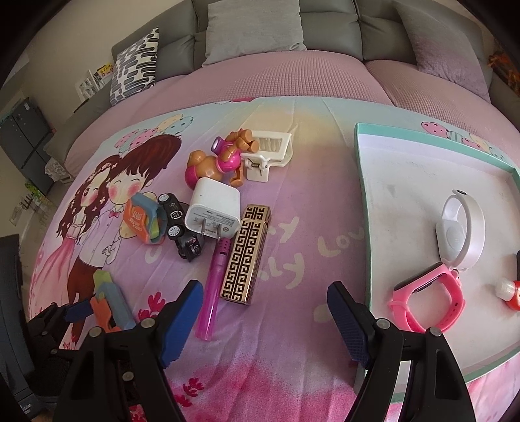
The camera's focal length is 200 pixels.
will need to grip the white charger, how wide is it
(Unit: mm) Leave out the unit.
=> 39
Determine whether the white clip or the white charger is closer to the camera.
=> white charger
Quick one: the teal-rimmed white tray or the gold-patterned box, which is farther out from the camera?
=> gold-patterned box
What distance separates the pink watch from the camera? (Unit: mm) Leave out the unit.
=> 104
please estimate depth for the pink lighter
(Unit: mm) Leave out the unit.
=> 134
